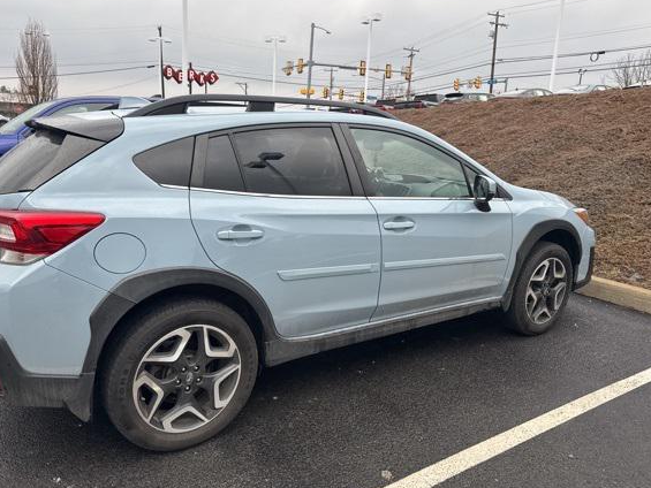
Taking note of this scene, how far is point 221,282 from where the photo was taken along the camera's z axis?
2.54 m

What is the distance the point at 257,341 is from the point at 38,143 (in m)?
1.53

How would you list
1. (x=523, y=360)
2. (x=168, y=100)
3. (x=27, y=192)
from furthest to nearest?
(x=523, y=360) → (x=168, y=100) → (x=27, y=192)

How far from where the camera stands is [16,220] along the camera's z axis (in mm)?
2186

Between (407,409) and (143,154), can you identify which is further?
(407,409)

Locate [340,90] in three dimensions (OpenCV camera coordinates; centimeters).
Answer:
(171, -1771, 6130)

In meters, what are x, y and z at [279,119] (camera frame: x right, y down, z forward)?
(-0.26, -0.70, 2.98)

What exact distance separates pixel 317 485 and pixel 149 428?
83 cm

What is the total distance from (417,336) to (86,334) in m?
2.61

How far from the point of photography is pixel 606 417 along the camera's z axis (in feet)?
10.2

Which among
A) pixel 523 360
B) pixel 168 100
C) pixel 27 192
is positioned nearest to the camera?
pixel 27 192

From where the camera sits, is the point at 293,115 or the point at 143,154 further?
the point at 293,115

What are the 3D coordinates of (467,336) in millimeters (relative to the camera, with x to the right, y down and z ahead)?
(1113, 729, 4228)

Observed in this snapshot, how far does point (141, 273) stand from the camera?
2339mm

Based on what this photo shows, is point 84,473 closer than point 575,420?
Yes

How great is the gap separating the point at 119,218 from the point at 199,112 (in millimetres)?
917

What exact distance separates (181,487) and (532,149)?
9.19 meters

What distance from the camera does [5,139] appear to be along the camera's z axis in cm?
575

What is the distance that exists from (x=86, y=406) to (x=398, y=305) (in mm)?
1825

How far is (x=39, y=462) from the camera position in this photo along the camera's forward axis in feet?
8.20

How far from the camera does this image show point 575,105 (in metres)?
12.6

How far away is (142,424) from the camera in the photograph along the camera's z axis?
248 cm

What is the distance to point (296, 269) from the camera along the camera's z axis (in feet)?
9.12
